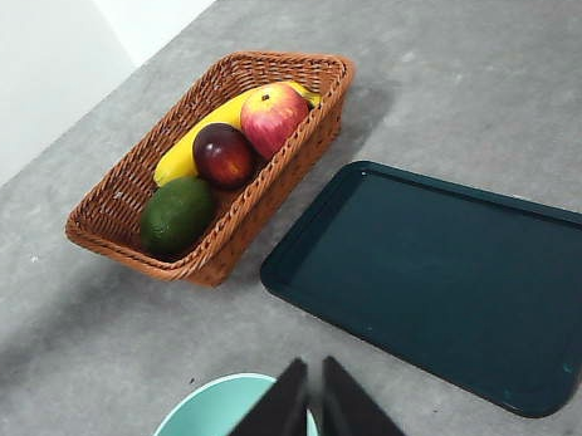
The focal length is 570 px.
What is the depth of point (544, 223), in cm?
43.7
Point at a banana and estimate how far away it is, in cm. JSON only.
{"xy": [176, 162], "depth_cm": 57.8}
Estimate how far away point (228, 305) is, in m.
0.50
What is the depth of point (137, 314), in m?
0.53
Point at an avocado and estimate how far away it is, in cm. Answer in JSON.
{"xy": [179, 214], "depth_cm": 51.6}
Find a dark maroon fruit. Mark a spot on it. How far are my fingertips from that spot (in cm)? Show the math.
Where the fingertips would meet: at (316, 376), depth ≈ 12.3 cm
Dark maroon fruit: at (223, 153), depth ≈ 54.3 cm
Ahead = object depth − fingertip depth = 54.3 − 12.3 = 42.0 cm
Right of the fingertips ≈ -8.6 cm
Down from the fingertips ≈ -11.3 cm
Straight-line distance = √(ahead² + right² + down²) = √(42.0² + (-8.6)² + (-11.3)²) = 44.3 cm
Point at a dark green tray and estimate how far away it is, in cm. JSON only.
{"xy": [454, 280], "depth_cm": 43.1}
